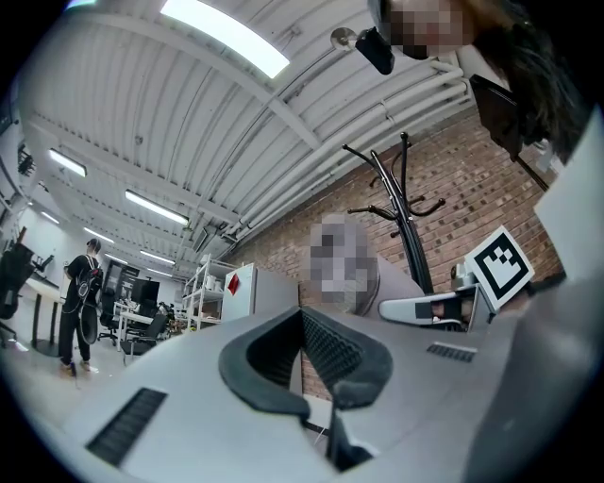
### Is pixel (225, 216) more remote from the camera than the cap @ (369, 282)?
Yes

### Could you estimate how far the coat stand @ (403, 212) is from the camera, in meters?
~0.359 m

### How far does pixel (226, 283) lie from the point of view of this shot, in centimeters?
~132.6 cm

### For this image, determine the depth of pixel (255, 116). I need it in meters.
~1.250 m

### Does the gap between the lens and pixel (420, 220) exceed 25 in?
Yes

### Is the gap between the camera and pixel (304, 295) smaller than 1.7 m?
Yes

